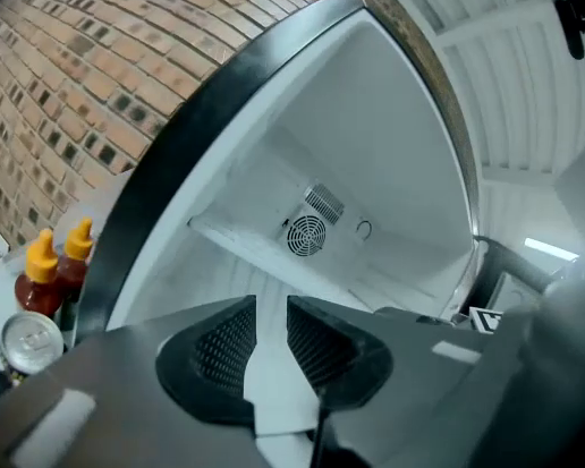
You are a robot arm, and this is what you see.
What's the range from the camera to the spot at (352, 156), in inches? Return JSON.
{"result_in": 9.7}
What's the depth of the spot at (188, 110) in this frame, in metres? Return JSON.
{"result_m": 0.050}
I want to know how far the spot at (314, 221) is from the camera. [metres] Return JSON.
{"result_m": 0.327}
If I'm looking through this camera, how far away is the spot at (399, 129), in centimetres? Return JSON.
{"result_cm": 15.3}
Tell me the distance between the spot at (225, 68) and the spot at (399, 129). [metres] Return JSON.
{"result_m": 0.182}
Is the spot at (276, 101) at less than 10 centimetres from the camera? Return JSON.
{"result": true}
